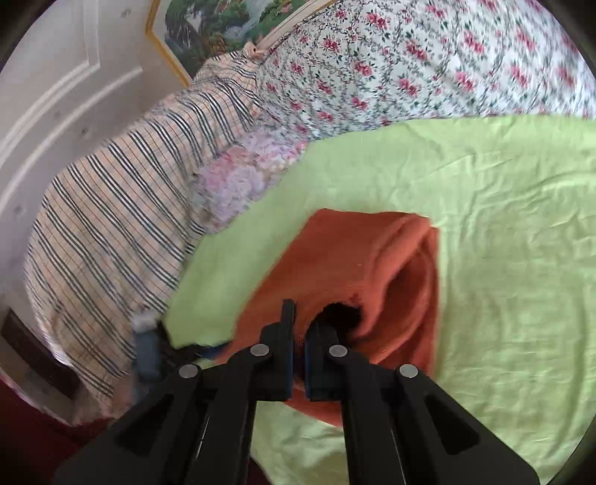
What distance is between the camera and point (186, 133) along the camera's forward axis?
645 mm

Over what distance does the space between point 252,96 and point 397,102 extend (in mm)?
546

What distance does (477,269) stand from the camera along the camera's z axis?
21.1cm

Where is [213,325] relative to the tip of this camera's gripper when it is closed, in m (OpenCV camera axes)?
(-0.157, 0.116, 0.272)

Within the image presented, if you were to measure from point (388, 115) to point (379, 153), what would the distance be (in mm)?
137

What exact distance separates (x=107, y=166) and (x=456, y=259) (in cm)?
87.1

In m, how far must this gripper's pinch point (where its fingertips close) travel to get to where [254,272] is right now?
0.34

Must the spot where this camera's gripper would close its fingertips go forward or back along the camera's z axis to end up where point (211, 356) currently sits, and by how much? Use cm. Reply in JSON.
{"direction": "forward", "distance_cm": 14.4}

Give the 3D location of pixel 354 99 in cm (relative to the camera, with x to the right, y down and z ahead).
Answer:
(15.8, -39.0, 50.4)

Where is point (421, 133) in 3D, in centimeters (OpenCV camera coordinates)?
(28.8, -25.7, 42.0)

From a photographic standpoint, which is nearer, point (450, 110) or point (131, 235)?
point (450, 110)

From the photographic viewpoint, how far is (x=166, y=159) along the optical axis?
61.8 centimetres

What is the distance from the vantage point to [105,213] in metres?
0.50

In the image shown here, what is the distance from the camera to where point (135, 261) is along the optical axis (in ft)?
1.75

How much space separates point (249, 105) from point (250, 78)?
0.424 feet

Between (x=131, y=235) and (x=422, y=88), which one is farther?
(x=131, y=235)

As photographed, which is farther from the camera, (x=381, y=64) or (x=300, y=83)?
(x=300, y=83)

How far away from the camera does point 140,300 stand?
0.52 m

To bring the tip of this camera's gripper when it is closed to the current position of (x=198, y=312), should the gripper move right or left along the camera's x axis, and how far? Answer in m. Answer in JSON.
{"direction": "left", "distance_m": 0.217}

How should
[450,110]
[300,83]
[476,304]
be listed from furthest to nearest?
[300,83]
[450,110]
[476,304]

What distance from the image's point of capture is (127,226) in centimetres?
53.9

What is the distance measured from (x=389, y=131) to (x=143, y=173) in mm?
719

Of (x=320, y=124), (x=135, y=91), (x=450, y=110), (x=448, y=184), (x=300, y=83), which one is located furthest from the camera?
(x=135, y=91)

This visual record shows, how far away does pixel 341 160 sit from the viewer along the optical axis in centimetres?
57.1

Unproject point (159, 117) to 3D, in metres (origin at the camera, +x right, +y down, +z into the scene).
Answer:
(-0.465, -0.442, 0.595)

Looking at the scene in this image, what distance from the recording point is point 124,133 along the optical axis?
0.54 meters

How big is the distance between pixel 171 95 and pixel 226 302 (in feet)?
2.86
